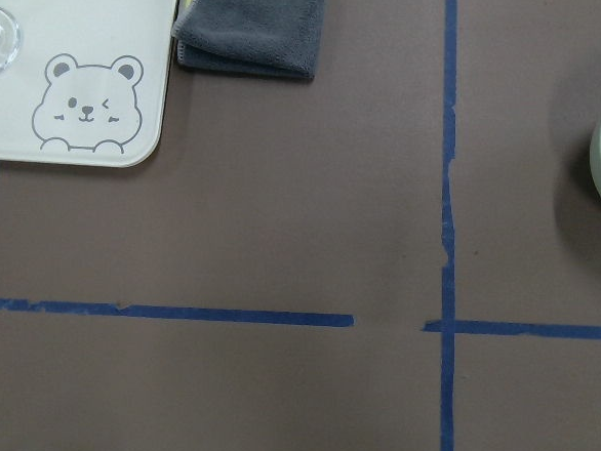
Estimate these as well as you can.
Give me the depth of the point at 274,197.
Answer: The range from the camera to the point at 274,197 is 0.394 metres.
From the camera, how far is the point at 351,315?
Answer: From where the picture was taken, the point at 351,315 is about 0.376 metres away.
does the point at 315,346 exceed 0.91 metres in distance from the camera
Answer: no
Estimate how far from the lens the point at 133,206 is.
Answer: The estimated depth of the point at 133,206 from the camera is 0.404 metres.
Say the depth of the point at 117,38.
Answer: The depth of the point at 117,38 is 0.425 metres.
